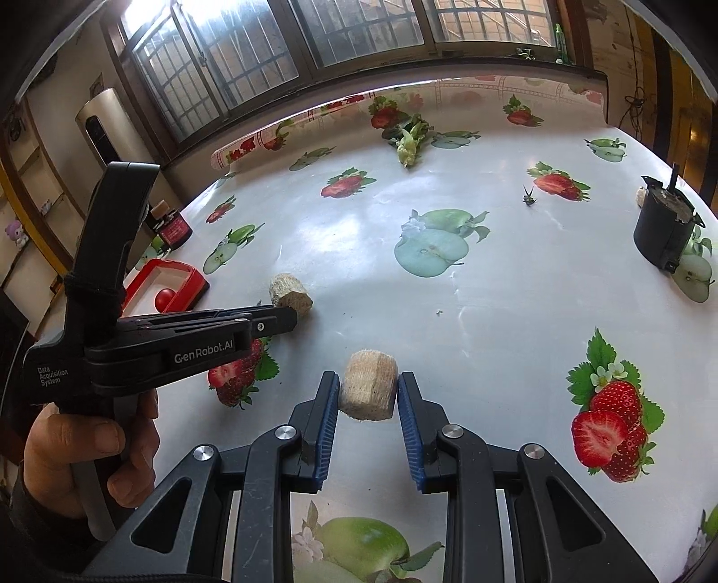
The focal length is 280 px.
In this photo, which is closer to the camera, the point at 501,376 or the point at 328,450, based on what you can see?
the point at 328,450

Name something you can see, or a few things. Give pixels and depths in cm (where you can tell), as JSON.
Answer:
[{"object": "glossy fruit-print tablecloth", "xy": [515, 287], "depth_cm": 17.2}, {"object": "tall silver air conditioner", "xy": [96, 134]}]

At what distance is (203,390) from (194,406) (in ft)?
0.054

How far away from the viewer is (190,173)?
5.077 feet

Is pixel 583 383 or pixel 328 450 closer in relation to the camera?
pixel 328 450

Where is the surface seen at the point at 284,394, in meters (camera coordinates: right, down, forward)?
(-0.055, 0.058, 0.173)

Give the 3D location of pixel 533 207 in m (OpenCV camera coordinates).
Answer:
(0.161, -0.097, 0.217)

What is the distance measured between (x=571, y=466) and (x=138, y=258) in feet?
7.967

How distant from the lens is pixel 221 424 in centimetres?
17.1

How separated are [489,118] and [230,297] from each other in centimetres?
51.0

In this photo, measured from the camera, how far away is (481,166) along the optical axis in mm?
285

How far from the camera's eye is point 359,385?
111 mm

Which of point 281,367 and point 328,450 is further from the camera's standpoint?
point 281,367

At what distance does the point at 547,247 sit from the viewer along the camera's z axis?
18.5 cm

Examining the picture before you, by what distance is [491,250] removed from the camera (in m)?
0.199

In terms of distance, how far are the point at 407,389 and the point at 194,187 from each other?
224.2cm

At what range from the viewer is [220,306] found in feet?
0.833

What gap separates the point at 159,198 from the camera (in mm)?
1451
